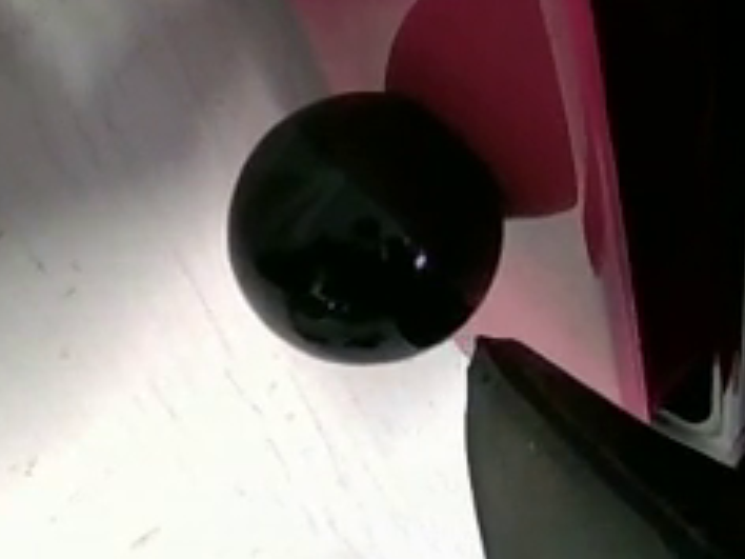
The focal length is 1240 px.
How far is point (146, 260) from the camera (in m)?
0.181
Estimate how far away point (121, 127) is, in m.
0.161
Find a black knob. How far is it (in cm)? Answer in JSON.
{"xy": [364, 213], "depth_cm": 12.9}
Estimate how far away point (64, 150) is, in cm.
15.8
